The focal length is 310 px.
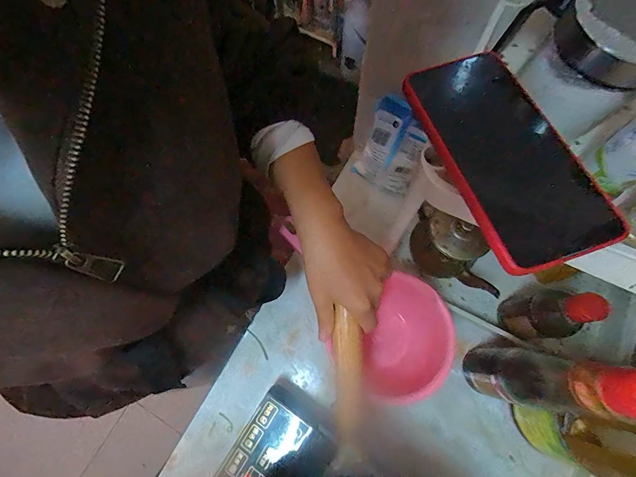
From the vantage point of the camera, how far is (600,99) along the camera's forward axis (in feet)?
0.696

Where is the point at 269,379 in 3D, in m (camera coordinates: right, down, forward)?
(-0.071, 0.206, 0.451)

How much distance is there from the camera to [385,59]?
15.85 inches

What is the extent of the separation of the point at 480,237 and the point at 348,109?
0.914ft

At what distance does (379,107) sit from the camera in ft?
1.463

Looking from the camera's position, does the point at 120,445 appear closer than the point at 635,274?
No

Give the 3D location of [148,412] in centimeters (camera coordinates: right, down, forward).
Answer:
(-58.8, 60.4, 107.4)

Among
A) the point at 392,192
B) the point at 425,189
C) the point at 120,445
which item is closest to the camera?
the point at 425,189

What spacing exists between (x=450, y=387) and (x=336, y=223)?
0.311m

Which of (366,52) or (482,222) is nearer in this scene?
(482,222)

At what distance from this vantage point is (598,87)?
204 millimetres

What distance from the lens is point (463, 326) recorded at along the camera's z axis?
1.566 ft

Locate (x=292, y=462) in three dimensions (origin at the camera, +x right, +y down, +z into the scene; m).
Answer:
(-0.031, 0.268, 0.369)

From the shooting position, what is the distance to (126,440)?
3.482ft

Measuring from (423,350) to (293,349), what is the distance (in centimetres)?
18.6

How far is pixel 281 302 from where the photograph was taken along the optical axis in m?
0.479

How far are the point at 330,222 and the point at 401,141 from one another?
240mm

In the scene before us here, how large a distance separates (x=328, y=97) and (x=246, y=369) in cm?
44.5

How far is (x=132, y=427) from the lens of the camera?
1.071 m

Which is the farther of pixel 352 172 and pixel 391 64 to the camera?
pixel 352 172

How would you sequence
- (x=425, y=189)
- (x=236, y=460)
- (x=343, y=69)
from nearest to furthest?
(x=425, y=189) < (x=236, y=460) < (x=343, y=69)

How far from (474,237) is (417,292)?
97 millimetres

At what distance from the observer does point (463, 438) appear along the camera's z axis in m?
0.412
